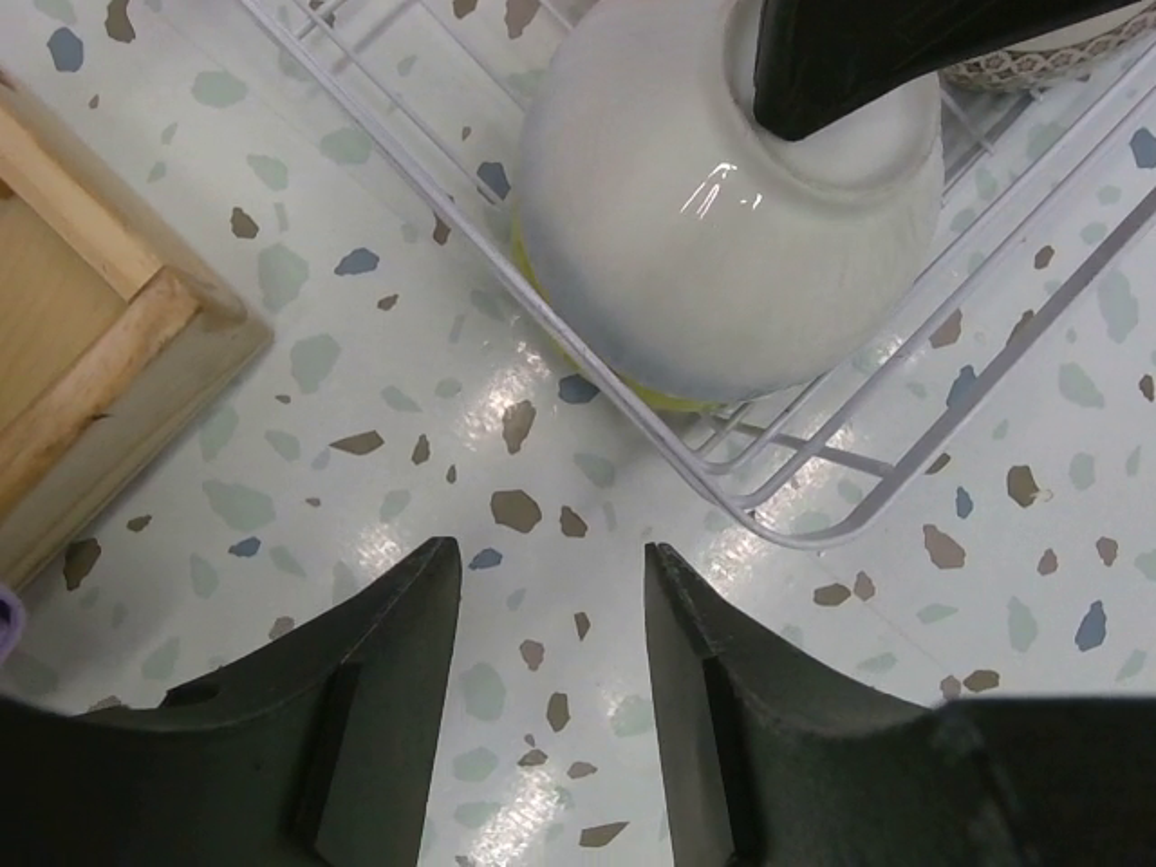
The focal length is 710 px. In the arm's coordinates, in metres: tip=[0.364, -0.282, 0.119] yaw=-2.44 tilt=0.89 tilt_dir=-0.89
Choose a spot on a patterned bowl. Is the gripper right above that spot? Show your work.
Patterned bowl: at (1061, 55)
Where the gripper would land: (557, 520)
Offset right in the picture ≈ 0.159 m
Offset up in the picture ≈ 0.150 m
Picture right, in the arm's axes = (cos(yaw), sin(yaw)) = (cos(-2.44), sin(-2.44)) = (-0.764, -0.645)
Picture up, in the arm's axes = (-sin(yaw), cos(yaw)) = (0.645, -0.764)
Move = offset right × picture right + offset up × picture up = 0.159 × (-0.764, -0.645) + 0.150 × (0.645, -0.764) = (-0.025, -0.217) m
Target = tip + move = (0.364, -0.282) + (-0.025, -0.217) = (0.339, -0.499) m
Length of the move = √((-0.025)² + (-0.217)²) = 0.218 m
Lined up (within 0.02 m)? 0.218 ≥ 0.02, so no
